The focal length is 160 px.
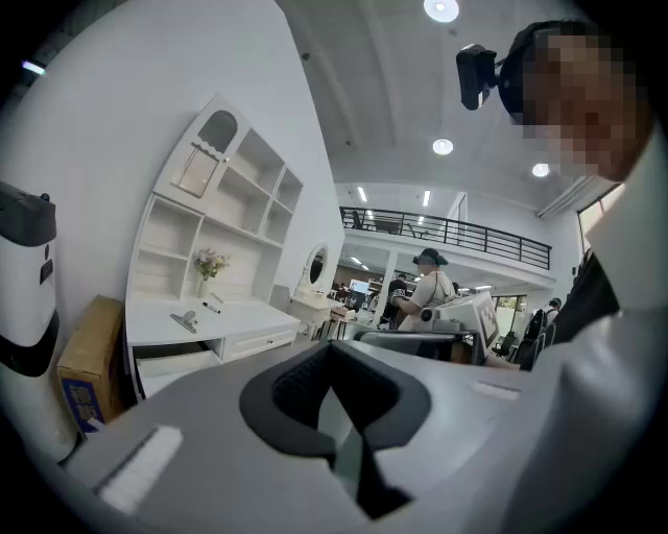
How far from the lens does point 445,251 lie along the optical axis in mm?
4640

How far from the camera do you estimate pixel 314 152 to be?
5.987 feet

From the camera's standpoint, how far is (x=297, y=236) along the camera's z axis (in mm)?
1918

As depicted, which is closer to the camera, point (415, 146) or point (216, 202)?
point (216, 202)

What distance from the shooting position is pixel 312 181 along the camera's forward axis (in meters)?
1.94

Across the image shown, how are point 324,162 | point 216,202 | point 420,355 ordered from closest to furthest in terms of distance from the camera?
point 420,355 → point 216,202 → point 324,162

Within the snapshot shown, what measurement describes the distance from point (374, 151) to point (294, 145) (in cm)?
372.0

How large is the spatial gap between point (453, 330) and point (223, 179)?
138.0 centimetres

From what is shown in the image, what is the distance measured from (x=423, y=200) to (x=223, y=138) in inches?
244.15

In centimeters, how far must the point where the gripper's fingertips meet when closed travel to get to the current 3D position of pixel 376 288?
627.8

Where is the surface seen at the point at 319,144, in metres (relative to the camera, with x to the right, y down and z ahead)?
(-0.169, -1.679, 1.868)

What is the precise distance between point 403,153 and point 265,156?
14.851ft

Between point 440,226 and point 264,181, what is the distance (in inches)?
231.57

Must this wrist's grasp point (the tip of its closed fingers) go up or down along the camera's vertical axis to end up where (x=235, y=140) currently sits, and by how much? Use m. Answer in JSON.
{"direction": "up", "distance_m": 0.803}

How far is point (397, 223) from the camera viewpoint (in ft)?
17.73

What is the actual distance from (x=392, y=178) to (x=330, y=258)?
3.91 m

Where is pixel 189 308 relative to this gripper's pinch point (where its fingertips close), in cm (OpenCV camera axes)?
(-77.1, 17.8, 54.6)

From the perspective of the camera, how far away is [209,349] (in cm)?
61.3

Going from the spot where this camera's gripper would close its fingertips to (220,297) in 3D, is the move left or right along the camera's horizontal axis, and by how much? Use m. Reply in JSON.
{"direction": "left", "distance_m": 0.815}

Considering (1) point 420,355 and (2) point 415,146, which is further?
(2) point 415,146

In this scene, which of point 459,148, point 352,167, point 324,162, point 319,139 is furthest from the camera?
point 352,167

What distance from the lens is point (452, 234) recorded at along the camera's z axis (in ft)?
15.36

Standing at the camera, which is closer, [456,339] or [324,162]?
[456,339]

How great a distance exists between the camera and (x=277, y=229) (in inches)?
54.48

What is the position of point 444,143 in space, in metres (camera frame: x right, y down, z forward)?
(3.061, -3.337, 3.110)

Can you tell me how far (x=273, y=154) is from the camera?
3.424ft

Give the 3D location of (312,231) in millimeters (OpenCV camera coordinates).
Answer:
(-278, -487, 2203)
